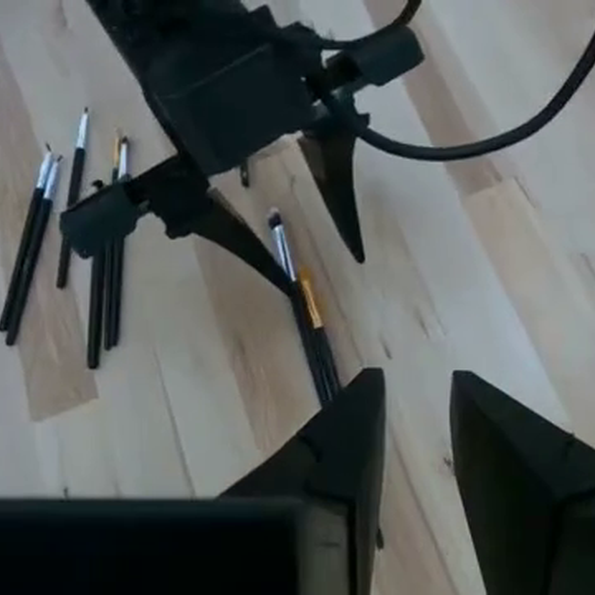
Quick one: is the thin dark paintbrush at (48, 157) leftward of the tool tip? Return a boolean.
true
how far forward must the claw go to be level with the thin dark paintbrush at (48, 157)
30.2 centimeters
